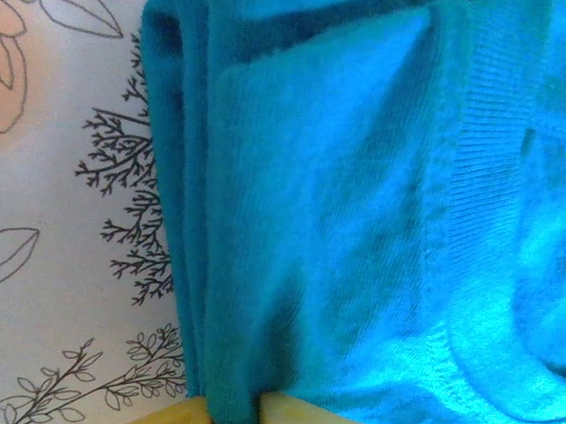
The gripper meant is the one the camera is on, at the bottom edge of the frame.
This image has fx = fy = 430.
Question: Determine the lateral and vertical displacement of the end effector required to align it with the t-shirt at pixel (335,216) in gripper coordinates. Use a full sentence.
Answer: In the end effector's frame, pointing the fingers straight at the t-shirt at pixel (335,216) calls for a shift of 2.1 centimeters to the right and 4.0 centimeters up.

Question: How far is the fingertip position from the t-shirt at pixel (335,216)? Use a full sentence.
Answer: The straight-line distance between the gripper tips and the t-shirt at pixel (335,216) is 4.9 centimeters.

